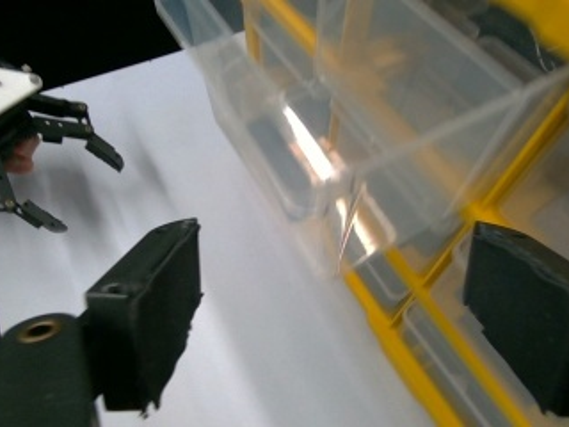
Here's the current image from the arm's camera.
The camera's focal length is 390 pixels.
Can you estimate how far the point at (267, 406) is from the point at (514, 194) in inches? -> 10.4 inches or so.
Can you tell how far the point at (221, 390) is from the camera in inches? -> 13.3 inches, roughly.
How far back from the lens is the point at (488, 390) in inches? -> Close to 8.8 inches.
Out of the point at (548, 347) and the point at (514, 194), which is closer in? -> The point at (548, 347) is nearer the lens.
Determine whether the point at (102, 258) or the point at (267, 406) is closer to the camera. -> The nearer one is the point at (267, 406).
